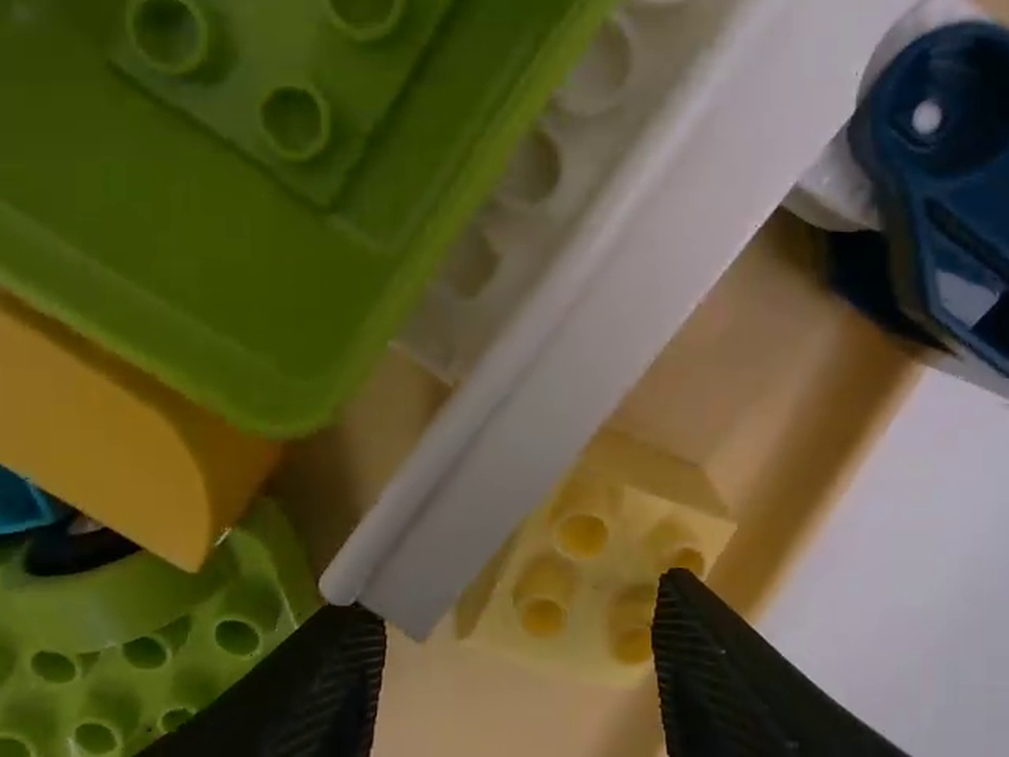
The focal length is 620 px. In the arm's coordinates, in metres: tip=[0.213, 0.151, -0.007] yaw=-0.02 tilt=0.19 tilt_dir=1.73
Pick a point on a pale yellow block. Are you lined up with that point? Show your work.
Pale yellow block: pixel (591, 570)
Going straight down, the gripper lands at: (521, 608)
Error right in the picture ≈ 0.011 m
Error up in the picture ≈ 0.007 m
Picture right, in the arm's axes = (cos(yaw), sin(yaw)) = (cos(-0.02), sin(-0.02)) = (1.000, -0.020)
Picture up, in the arm's axes = (-sin(yaw), cos(yaw)) = (0.020, 1.000)
Move = error right × picture right + error up × picture up = 0.011 × (1.000, -0.020) + 0.007 × (0.020, 1.000) = (0.011, 0.007) m
New position = tip + move = (0.213, 0.151) + (0.011, 0.007) = (0.224, 0.158) m
Length of the move = √(0.011² + 0.007²) = 0.013 m
Lined up (within 0.02 m)? 0.013 < 0.02, so yes
